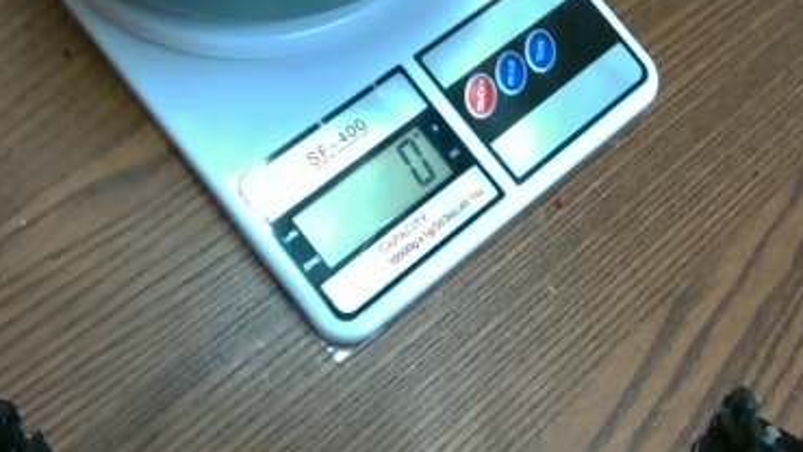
In the image, to move the display to the round blue MODE button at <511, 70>, is the direction down or up? -> Up.
Would a person carrying the round blue MODE button over to the scale at <380, 122> have to move it toward the right or the left side of the photo? -> Left.
Does the display have a width smaller than 1.3 inches? Return a boolean. -> True
